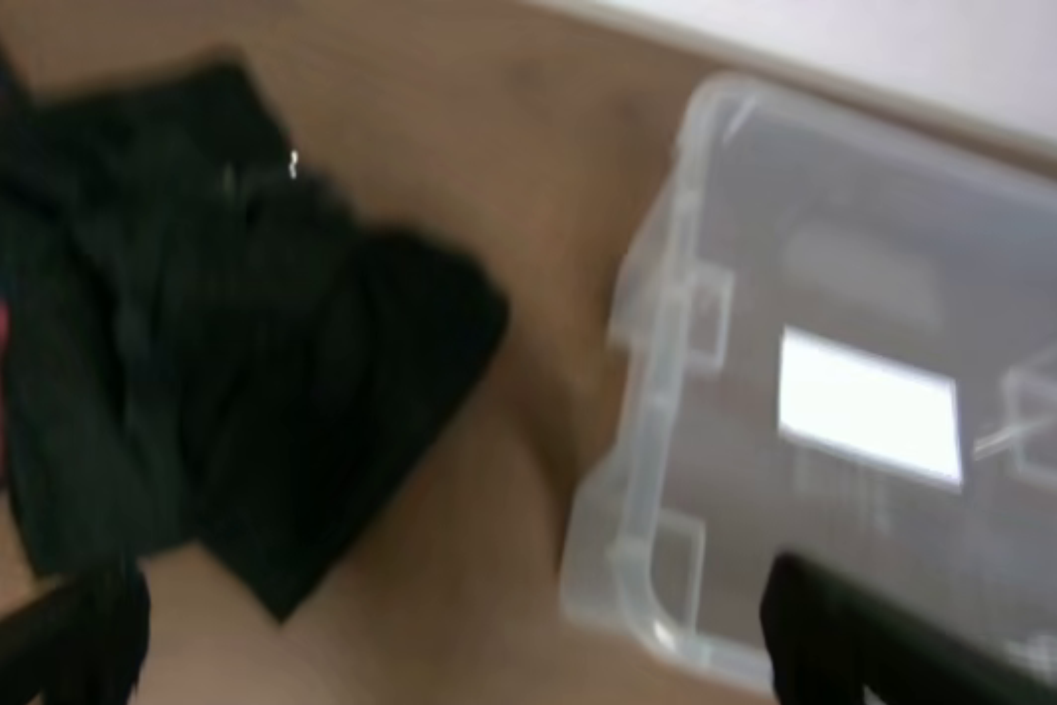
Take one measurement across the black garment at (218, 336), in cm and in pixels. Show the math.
Actual size ~ 23.7 cm
Edge pixels: (7, 400), (469, 260)
Size in the image = sqrt((469 - 7)**2 + (400 - 260)**2) = 483 px
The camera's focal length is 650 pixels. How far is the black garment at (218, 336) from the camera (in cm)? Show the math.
Depth = focal length * actual size / size in the image = 650 * 23.7 / 483 = 31.9 cm
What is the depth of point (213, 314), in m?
0.301
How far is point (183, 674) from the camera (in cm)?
29.9
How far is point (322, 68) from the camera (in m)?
0.457
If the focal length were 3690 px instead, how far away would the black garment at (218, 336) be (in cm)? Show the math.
Depth = focal length * actual size / size in the image = 3690 * 23.7 / 483 = 181.1 cm
